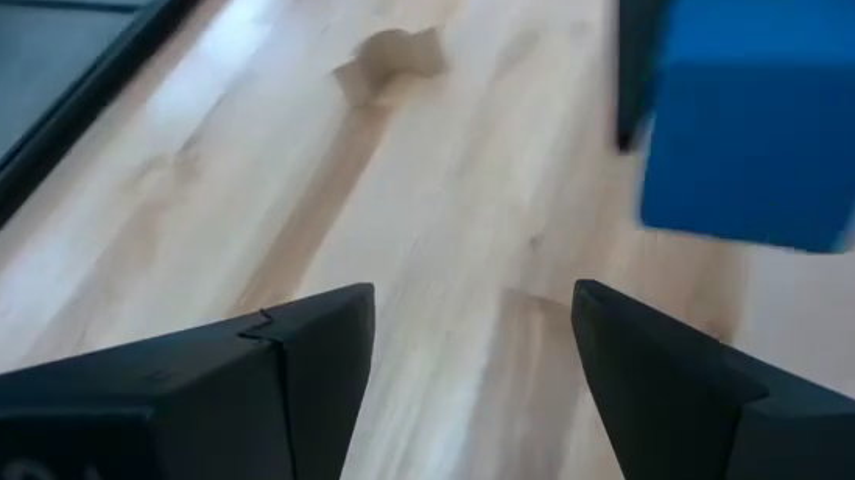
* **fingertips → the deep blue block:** 69 mm.
